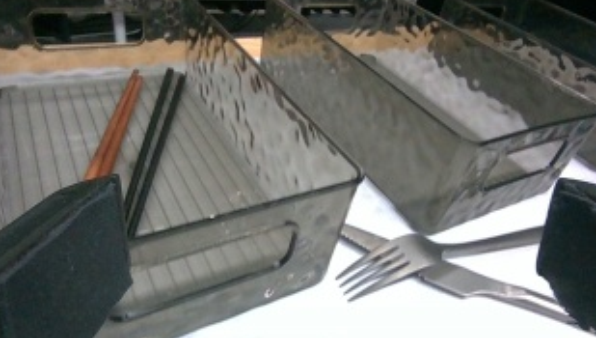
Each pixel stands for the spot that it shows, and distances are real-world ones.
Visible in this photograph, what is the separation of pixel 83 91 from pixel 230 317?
23.9 centimetres

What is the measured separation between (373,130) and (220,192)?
11.4 cm

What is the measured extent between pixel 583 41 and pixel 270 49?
0.389 metres

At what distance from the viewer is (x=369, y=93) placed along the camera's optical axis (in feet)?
0.961

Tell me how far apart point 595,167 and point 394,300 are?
0.277 meters

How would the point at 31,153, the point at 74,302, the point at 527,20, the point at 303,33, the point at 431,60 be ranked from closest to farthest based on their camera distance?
the point at 74,302 → the point at 31,153 → the point at 303,33 → the point at 431,60 → the point at 527,20

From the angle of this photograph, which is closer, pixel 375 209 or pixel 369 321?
pixel 369 321

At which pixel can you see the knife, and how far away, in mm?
(500, 294), 246 mm

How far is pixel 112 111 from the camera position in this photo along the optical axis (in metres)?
0.327

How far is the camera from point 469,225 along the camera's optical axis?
0.974 feet

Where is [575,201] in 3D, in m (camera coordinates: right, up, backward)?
(0.051, -0.006, -0.076)

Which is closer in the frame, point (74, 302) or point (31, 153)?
point (74, 302)

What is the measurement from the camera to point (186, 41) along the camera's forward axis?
0.371 metres

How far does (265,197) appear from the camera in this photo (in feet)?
0.915

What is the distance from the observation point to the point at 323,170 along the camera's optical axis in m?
0.223

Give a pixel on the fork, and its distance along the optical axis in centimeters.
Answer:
(406,255), 23.8 centimeters

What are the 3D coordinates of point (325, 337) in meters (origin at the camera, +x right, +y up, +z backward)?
(0.014, -0.085, -0.209)

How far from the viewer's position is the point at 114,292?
0.080 meters

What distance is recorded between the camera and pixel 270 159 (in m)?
0.273

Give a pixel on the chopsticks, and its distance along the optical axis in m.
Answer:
[151, 141], 0.303 m
